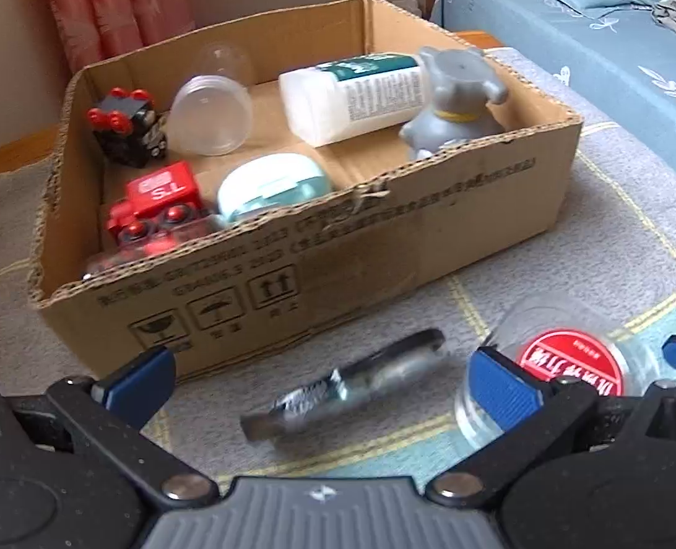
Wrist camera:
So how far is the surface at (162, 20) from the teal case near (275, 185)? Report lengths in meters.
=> 0.754 m
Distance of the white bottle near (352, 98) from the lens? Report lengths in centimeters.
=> 25.3 cm
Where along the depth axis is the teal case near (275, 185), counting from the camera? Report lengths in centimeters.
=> 23.0 cm
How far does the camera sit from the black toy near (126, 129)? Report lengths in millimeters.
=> 255 mm
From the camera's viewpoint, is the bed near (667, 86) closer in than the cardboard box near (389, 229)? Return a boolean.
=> False
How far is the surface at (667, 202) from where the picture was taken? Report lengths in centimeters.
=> 26.4 cm
